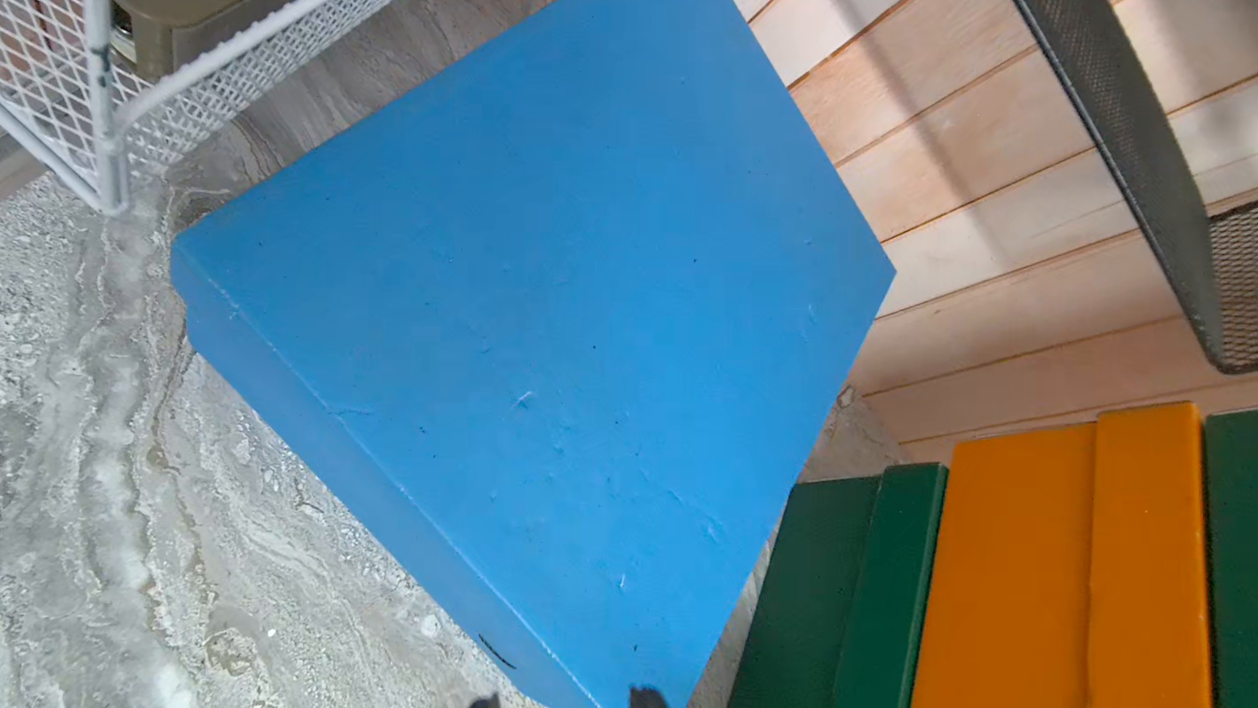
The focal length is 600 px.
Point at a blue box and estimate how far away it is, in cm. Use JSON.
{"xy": [542, 302], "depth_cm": 24.6}
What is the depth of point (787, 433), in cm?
31.2
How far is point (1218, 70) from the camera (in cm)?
31.6
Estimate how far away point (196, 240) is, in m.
0.186
